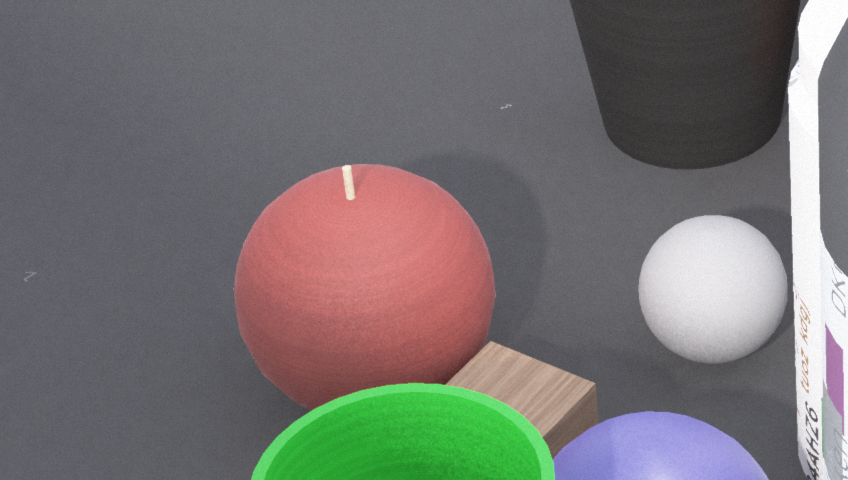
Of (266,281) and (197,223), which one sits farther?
(197,223)

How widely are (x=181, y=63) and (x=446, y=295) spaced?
0.736ft

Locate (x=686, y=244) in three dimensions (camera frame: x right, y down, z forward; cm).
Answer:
(7.4, 0.1, 81.5)

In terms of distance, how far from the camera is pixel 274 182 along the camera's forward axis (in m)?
0.927

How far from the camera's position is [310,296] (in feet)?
2.592

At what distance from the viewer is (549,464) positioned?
0.660m

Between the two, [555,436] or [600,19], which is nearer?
[555,436]

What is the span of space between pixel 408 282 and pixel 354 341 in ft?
0.072

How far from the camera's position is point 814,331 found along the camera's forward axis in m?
0.747

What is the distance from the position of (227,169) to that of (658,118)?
0.143m

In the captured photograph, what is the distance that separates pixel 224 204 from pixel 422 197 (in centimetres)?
13.1

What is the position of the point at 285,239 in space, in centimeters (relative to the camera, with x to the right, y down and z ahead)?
(-3.8, 0.0, 79.9)

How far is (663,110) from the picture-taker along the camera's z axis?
35.17 inches

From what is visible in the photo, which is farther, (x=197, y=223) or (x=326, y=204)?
(x=197, y=223)

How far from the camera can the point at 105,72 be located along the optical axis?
38.85 inches

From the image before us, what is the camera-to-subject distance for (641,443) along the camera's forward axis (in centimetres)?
71.5

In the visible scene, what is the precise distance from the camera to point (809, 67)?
70.3cm

